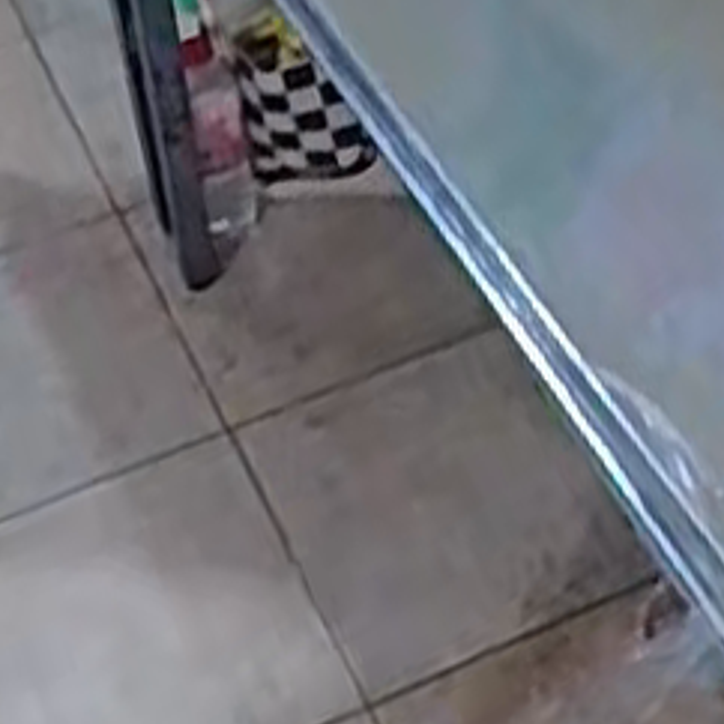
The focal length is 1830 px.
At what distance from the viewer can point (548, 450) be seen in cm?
147.9

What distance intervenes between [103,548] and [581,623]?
1.305 feet

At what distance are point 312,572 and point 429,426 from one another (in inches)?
6.21

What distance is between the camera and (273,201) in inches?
65.62

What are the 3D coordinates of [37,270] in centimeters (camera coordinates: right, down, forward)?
(-29.6, -8.4, 168.7)

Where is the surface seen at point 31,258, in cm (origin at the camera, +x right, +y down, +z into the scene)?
(-30.2, -9.5, 168.9)

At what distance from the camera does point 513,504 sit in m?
1.46

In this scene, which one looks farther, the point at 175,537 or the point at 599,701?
the point at 175,537

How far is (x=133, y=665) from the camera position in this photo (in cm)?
144.9

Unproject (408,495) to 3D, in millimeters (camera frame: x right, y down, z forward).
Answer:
(38, 107, 1492)

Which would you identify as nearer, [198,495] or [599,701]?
[599,701]

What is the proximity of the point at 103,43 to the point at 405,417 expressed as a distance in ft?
1.61

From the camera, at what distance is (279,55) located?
155.8 cm

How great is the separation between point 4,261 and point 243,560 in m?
0.40

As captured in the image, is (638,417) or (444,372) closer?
(638,417)

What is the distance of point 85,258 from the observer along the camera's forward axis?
1692mm

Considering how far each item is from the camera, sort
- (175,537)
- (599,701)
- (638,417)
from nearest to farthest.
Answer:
(638,417) → (599,701) → (175,537)

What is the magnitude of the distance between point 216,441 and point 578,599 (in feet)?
1.14

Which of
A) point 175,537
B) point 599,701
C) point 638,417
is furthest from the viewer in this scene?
point 175,537

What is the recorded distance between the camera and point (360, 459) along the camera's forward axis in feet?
5.01

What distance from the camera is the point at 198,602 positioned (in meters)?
1.48

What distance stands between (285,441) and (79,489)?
176 mm

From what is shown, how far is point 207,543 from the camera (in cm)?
150.8
